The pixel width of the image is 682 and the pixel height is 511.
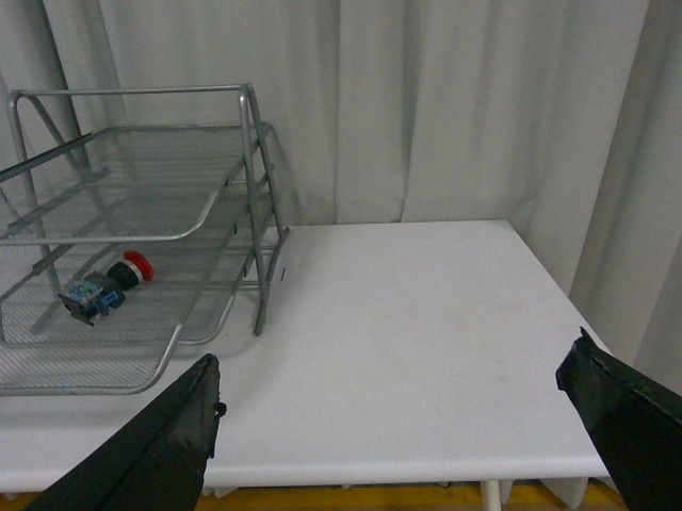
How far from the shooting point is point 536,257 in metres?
0.71

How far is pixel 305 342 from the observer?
19.22 inches

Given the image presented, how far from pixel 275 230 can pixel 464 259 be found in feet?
0.99

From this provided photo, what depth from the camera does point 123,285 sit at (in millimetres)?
416

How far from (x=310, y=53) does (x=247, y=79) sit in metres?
0.10

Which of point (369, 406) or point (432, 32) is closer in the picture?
point (369, 406)

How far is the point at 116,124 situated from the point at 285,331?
420mm

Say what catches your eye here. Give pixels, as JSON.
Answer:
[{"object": "rack", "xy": [139, 219]}]

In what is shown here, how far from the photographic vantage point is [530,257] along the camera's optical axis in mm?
641

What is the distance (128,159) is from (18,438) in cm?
42.5

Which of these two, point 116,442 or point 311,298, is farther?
point 311,298

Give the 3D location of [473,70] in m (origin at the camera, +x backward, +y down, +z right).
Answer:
(-0.596, -0.269, 0.187)

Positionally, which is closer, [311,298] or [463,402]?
[463,402]

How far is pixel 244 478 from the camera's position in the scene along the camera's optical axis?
0.35 m

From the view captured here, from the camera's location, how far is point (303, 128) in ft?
2.11

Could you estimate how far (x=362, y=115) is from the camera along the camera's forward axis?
62.8 cm

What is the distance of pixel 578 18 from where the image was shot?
564 millimetres

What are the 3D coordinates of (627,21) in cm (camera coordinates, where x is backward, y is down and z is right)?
(-53.1, -30.2, 36.1)
